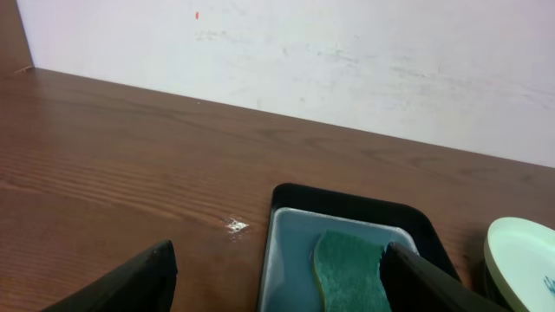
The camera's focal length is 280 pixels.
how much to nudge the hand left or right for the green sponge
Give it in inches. 2.7 inches to the right
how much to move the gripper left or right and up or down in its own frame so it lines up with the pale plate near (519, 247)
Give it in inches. 11.5 inches to the right, 7.0 inches down
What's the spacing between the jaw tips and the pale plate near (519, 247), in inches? 15.3 inches
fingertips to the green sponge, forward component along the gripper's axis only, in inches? 5.3 inches
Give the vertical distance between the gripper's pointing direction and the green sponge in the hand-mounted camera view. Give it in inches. 5.4 inches down
